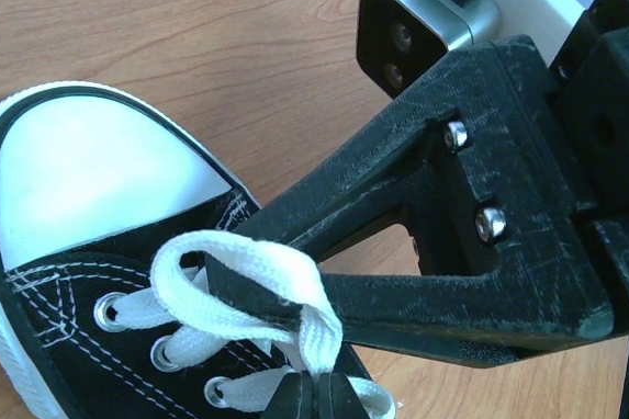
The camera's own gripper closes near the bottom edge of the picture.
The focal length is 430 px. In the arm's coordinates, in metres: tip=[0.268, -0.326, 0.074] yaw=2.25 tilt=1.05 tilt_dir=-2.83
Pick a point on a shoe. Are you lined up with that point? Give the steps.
Shoe: pixel (83, 179)
Going straight down, the gripper lands at: (316, 401)
Error right in the image ≈ -0.058 m
Error up in the image ≈ 0.053 m
Image right, in the arm's axes = (cos(yaw), sin(yaw)) = (cos(2.25), sin(2.25)) = (-0.628, 0.778)
Image up, in the arm's axes = (-sin(yaw), cos(yaw)) = (-0.778, -0.628)
Move = error right * image right + error up * image up = -0.058 * (-0.628, 0.778) + 0.053 * (-0.778, -0.628) = (-0.005, -0.078) m
Target = tip + move = (0.268, -0.326) + (-0.005, -0.078) = (0.263, -0.404) m
Length of the move = sqrt((-0.005)^2 + (-0.078)^2) = 0.078 m
Lined up (within 0.02 m)? 0.078 >= 0.02, so no
